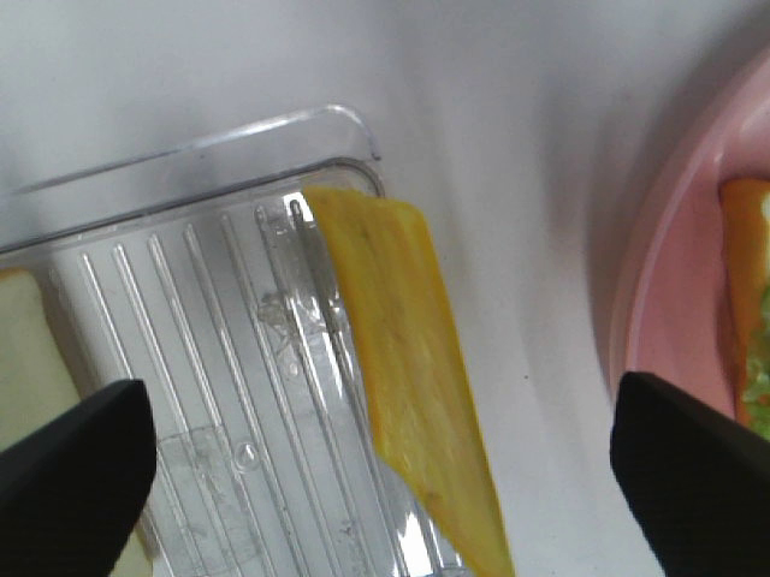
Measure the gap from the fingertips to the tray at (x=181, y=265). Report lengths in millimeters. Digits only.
91

